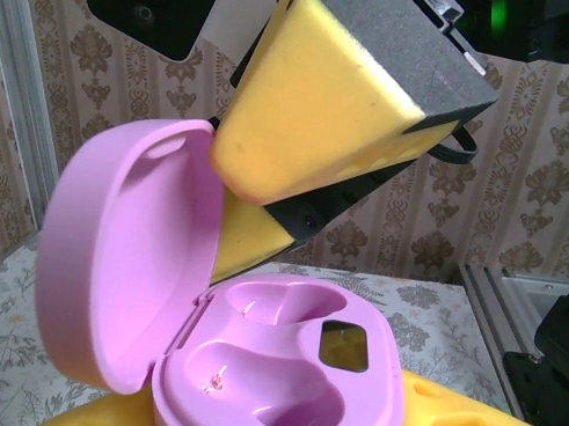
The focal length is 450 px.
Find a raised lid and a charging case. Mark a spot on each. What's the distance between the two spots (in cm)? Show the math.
Raised lid: at (126, 255), depth ≈ 7.8 cm
Charging case: at (276, 411), depth ≈ 7.1 cm
Difference across the image ≈ 3.5 cm
Depth difference = 7.8 − 7.1 = 0.7 cm
Total distance = √(difference across the image² + depth difference²) = √(3.5² + 0.7²) = 3.6 cm
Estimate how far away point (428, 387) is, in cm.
7.9
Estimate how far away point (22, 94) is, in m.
0.709
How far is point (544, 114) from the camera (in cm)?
61.7
